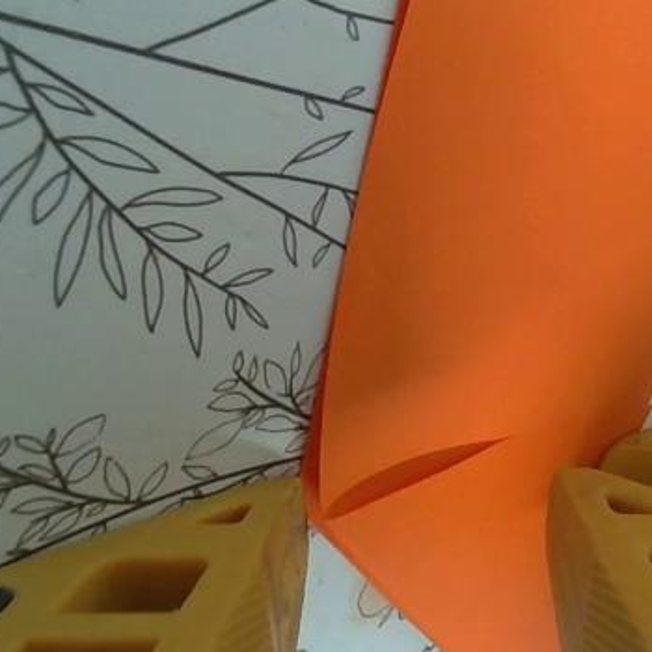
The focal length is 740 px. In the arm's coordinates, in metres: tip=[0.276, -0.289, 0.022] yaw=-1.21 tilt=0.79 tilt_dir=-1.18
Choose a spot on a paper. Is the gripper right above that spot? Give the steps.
Paper: at (570, 161)
Where the gripper would land: (365, 464)
Offset right in the image ≈ 0.042 m
Offset up in the image ≈ 0.034 m
Image right, in the arm's axes = (cos(yaw), sin(yaw)) = (cos(-1.21), sin(-1.21)) = (0.353, -0.936)
Image up, in the arm's axes = (-sin(yaw), cos(yaw)) = (0.936, 0.353)
Move = offset right × image right + offset up × image up = 0.042 × (0.353, -0.936) + 0.034 × (0.936, 0.353) = (0.047, -0.027) m
Target = tip + move = (0.276, -0.289) + (0.047, -0.027) = (0.323, -0.316) m
Distance to move = √(0.047² + (-0.027)²) = 0.054 m
Lined up (within 0.02 m)? 0.054 ≥ 0.02, so no
